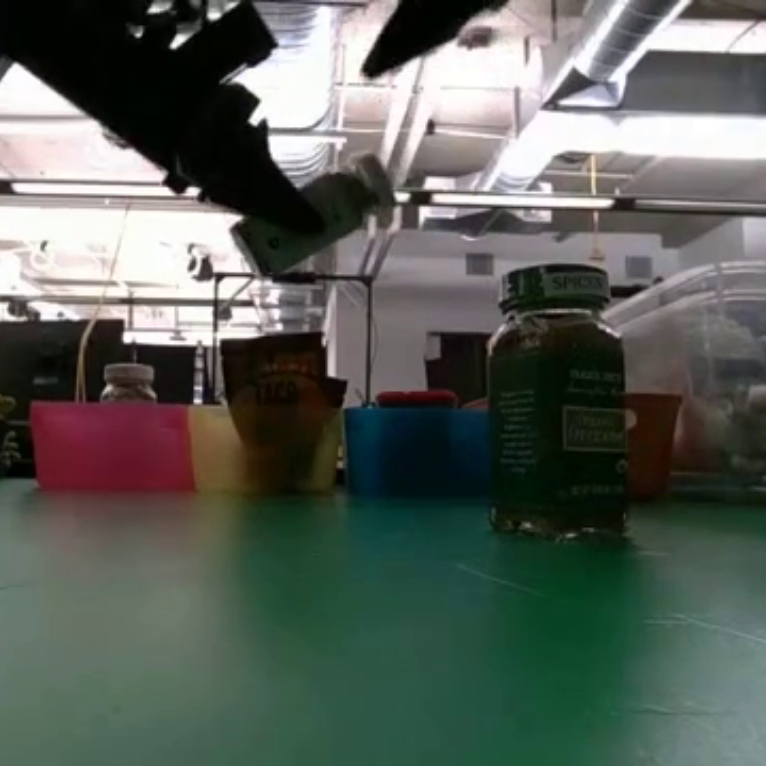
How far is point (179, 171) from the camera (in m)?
0.358
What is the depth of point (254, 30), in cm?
40.9
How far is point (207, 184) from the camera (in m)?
0.360
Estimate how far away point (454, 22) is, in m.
0.396
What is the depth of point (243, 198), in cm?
41.8
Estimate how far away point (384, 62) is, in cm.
41.2
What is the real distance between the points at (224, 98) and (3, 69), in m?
0.149
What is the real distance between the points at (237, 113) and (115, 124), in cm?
10.1
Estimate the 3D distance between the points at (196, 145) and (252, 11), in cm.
11.3
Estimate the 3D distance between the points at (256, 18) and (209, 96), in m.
0.092
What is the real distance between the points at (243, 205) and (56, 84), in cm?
12.8
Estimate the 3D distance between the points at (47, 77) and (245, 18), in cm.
12.0
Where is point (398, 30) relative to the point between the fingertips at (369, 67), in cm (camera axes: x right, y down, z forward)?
1.4, 0.0, -4.5
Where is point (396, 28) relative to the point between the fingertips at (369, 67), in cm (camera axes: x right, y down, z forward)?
1.2, -0.1, -4.6
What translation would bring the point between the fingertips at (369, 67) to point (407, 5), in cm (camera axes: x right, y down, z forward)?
1.8, -1.2, -5.2
